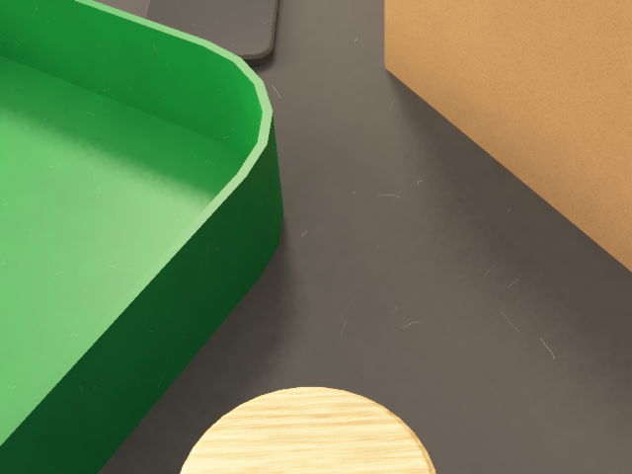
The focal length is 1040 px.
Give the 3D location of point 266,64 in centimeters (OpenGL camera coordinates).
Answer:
(-2.8, 9.6, -57.6)

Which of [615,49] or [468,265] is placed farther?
[468,265]

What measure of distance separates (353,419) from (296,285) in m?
0.18

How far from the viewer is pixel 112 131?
0.54 metres

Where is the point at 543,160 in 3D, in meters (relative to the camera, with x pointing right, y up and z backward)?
(0.106, 0.036, -0.481)

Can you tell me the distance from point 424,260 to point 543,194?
2.74 inches

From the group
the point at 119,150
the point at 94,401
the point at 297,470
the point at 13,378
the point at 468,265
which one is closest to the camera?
the point at 297,470

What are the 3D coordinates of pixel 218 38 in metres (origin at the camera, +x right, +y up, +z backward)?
(-0.055, 0.112, -0.581)

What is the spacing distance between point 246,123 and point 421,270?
0.11 m

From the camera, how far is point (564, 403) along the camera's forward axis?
0.42 metres

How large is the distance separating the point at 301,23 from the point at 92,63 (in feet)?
0.42

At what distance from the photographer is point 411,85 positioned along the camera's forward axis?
1.815 ft

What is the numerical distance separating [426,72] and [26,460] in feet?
0.94

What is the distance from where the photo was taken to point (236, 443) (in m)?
0.29

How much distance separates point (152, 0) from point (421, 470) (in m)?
0.41

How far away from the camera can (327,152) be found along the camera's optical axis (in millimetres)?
525

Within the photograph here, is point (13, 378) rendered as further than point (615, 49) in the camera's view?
Yes

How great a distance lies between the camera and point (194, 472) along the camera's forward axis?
0.28 meters

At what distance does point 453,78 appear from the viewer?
514mm

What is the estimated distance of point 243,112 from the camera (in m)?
0.49

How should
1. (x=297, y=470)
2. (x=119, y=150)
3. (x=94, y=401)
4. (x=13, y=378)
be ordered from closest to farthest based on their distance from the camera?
(x=297, y=470) → (x=94, y=401) → (x=13, y=378) → (x=119, y=150)

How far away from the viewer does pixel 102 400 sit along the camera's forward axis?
1.281 ft

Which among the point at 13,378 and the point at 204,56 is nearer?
the point at 13,378
